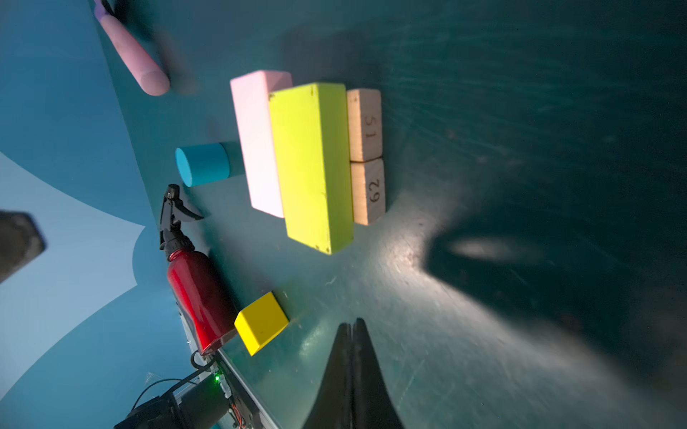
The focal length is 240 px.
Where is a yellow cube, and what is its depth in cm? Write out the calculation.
Pixel: (261, 322)
Edge pixels: (249, 305), (271, 339)
Size in pixels = sqrt((271 - 249)^2 + (339 - 305)^2) = 40 px
Real size ≈ 3.1 cm
Depth = focal length * real size / size in pixels = 240 * 3.1 / 40 = 18.6 cm
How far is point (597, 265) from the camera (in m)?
0.067
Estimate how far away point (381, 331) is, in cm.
13.2
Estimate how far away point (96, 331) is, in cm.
52.0
